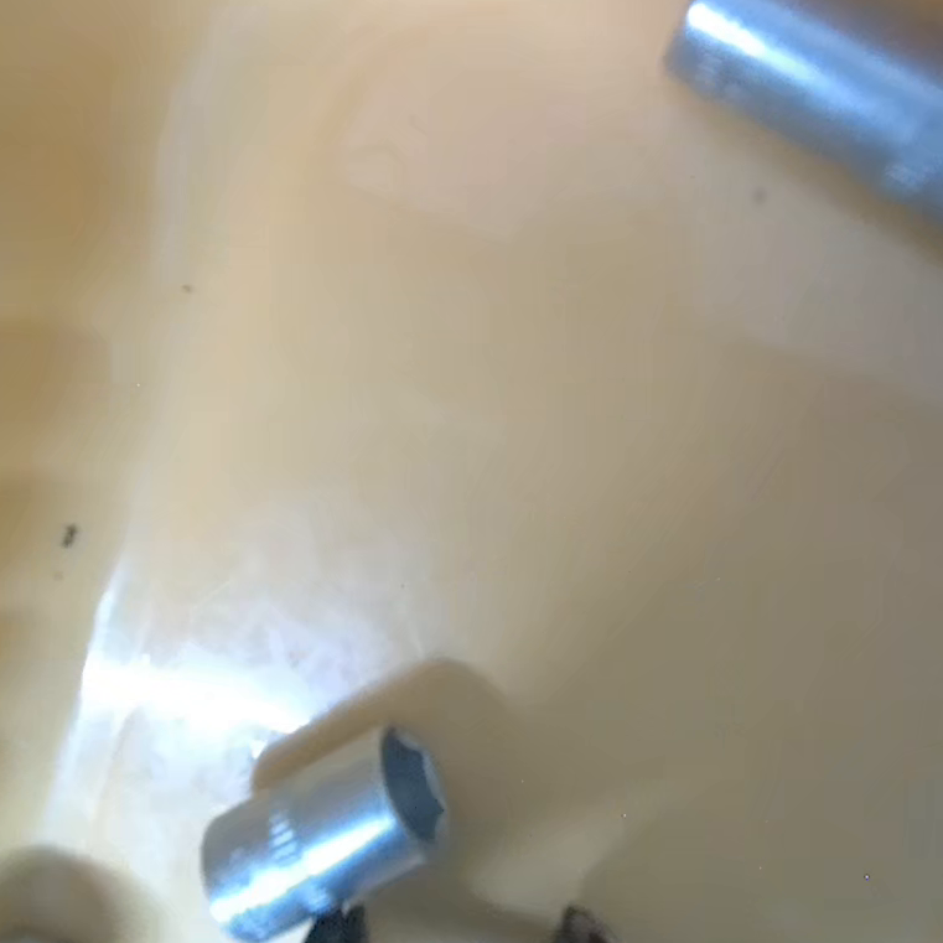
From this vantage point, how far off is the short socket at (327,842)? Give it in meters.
0.088m

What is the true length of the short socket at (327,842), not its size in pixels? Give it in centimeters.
3.0cm

